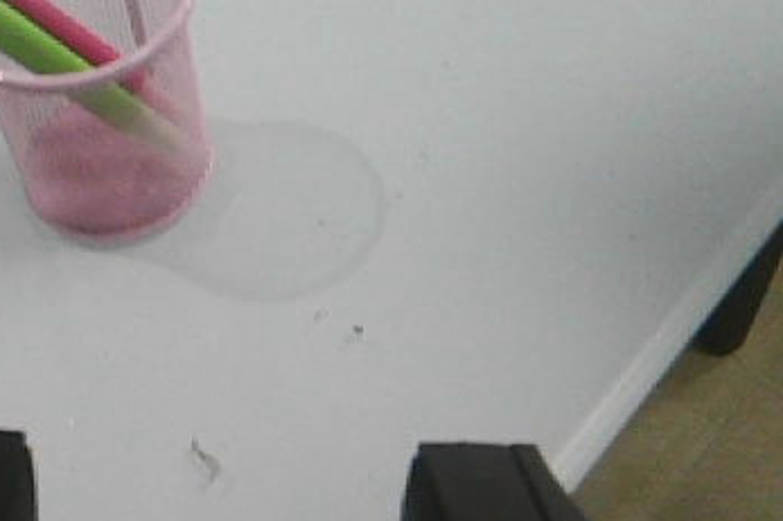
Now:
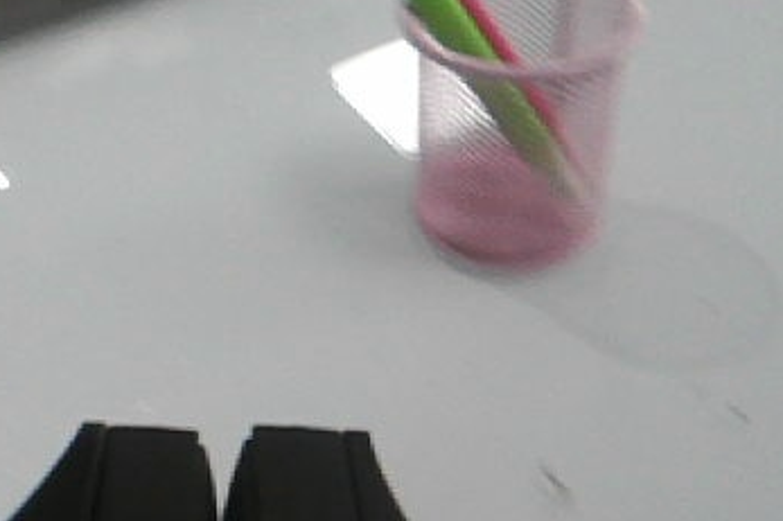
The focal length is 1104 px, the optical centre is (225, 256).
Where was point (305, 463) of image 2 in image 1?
on the gripper
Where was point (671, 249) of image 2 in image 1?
[279, 170]
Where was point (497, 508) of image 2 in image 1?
[163, 505]
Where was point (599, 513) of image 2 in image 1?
[255, 478]
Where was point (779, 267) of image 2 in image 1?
[377, 164]
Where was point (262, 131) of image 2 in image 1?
out of view
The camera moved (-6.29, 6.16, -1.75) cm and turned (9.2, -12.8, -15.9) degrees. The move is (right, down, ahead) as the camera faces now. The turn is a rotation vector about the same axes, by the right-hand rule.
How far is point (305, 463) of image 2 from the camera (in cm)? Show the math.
Match in image 1: it moves with the camera, so can't triangulate
Depth by eye ≈ 10.8 cm
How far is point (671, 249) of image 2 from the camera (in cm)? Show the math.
Match in image 1: (279, 170)
Lens distortion: small
Without the rotation = (279, 170) rotated by (-9.2, 12.8, 15.9) degrees = (528, 400)
Shift in y = 400 - 249 = 151 px
Pixels from centre = 400 - 256 = 144 px
Depth = (focal length · move down - pixels from centre · move ahead) / shift = (1104 · 6.16 - 144 · (-1.75)) / 151 = (6800.64 - (-252)) / 151 = 7052.64 / 151 = 46.7 cm
